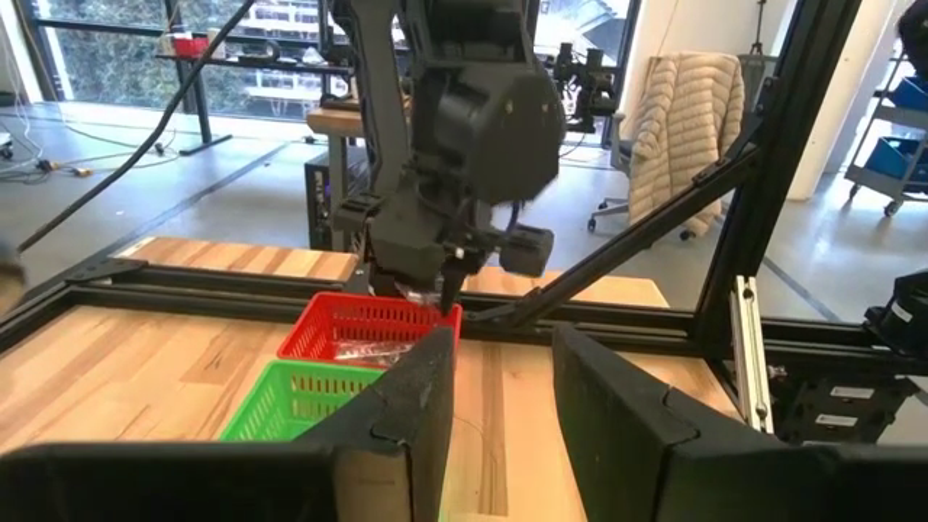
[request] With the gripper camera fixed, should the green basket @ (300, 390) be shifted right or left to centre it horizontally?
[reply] Right
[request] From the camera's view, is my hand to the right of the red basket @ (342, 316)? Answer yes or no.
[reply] Yes
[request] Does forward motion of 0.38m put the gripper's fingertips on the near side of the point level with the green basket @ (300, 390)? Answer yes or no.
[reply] No
